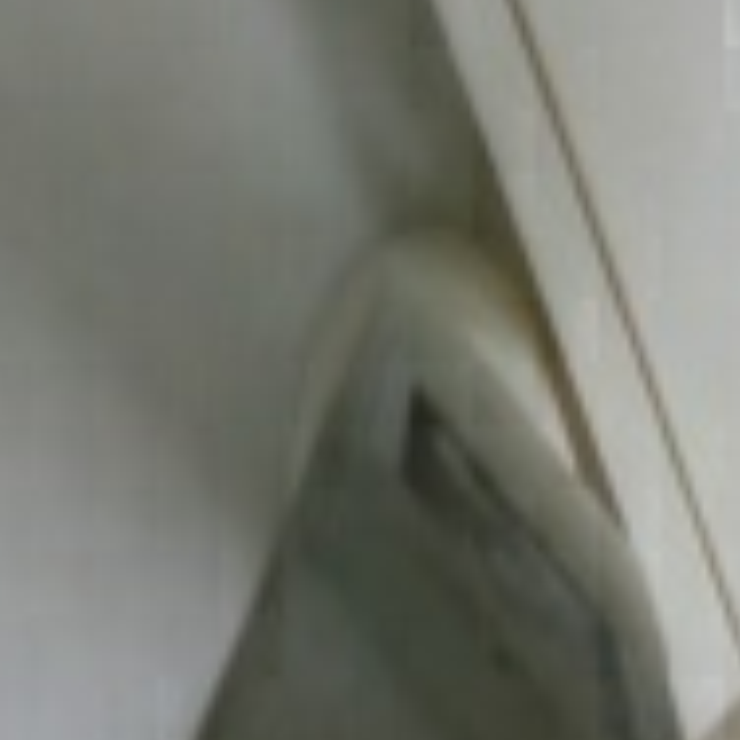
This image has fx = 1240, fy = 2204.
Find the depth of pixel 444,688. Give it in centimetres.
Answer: Roughly 6.5 centimetres
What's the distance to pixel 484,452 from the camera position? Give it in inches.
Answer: Roughly 4.1 inches
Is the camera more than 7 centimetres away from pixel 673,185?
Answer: Yes
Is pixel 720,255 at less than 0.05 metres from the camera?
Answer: No
